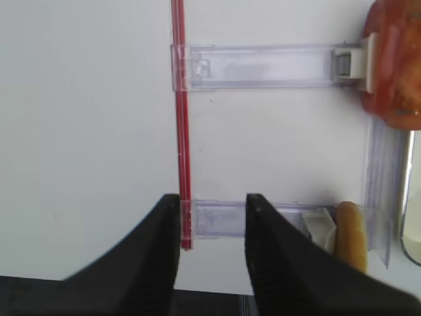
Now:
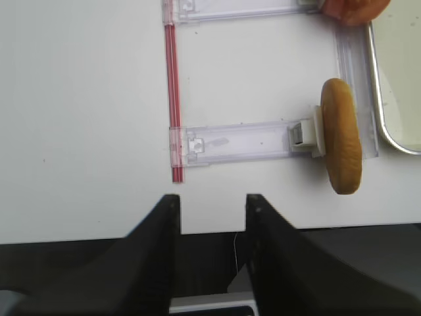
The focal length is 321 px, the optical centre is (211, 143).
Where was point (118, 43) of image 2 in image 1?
[125, 107]
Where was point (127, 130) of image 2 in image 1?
[137, 197]
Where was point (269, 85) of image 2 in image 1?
[287, 166]
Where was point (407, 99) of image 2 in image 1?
out of view
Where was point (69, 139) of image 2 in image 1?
[81, 201]
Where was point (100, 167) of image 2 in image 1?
[112, 229]
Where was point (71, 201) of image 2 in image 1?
[88, 255]
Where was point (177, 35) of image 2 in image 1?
[190, 102]
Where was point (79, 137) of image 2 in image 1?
[90, 200]
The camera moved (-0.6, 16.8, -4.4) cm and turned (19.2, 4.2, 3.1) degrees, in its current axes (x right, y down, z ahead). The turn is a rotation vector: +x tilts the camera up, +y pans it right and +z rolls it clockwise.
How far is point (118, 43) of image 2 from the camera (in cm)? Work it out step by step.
Match in image 1: (125, 107)
Lens distortion: small
Without the rotation = (125, 107) rotated by (-19.2, -4.2, -3.1) degrees = (98, 222)
Disparity in y = 222 - 43 = 179 px
Pixels from centre = 222 - 143 = 79 px
Depth = (focal length × move down - pixels from centre × move ahead) / disparity = (321 × 16.8 - 79 × (-4.4)) / 179 = (5392.8 - (-347.6)) / 179 = 5740.4 / 179 = 32.1 cm
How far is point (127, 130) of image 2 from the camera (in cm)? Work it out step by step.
Match in image 1: (137, 197)
Lens distortion: small
Without the rotation = (137, 197) rotated by (-19.2, -4.2, -3.1) degrees = (107, 327)
Disparity in y = 327 - 130 = 197 px
Pixels from centre = 327 - 143 = 184 px
Depth = (focal length × move down - pixels from centre × move ahead) / disparity = (321 × 16.8 - 184 × (-4.4)) / 197 = (5392.8 - (-809.6)) / 197 = 6202.4 / 197 = 31.5 cm
